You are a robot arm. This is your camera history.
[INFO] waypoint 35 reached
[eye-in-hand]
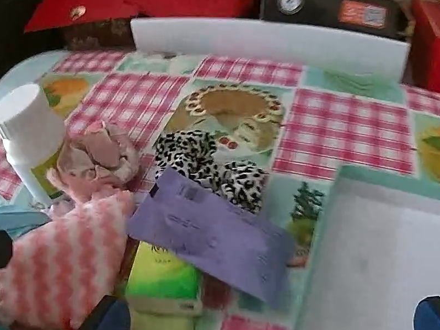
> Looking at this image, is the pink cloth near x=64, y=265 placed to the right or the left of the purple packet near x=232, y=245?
left
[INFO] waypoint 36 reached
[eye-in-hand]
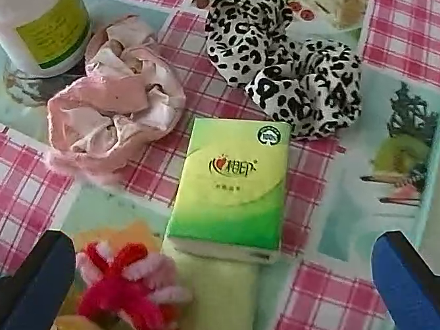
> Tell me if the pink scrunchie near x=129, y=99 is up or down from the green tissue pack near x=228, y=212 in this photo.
up
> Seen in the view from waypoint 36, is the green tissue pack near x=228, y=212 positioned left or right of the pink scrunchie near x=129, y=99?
right
